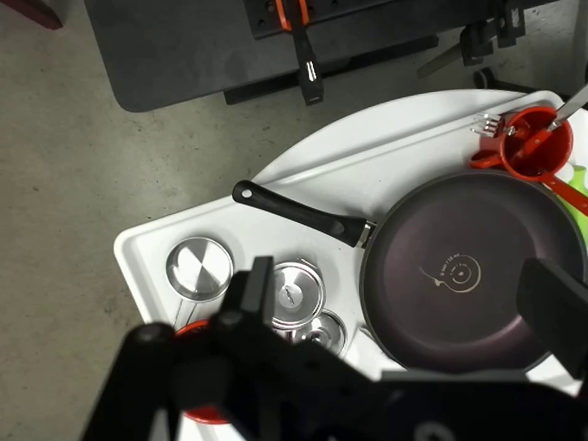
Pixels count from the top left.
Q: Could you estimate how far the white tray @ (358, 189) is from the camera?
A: 63.6cm.
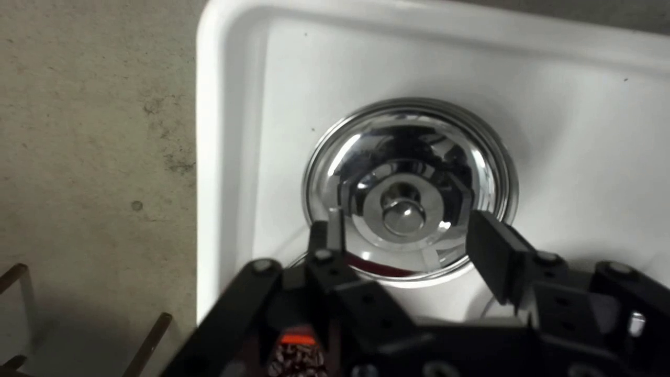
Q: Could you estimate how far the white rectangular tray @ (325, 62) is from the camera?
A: 18.2cm.
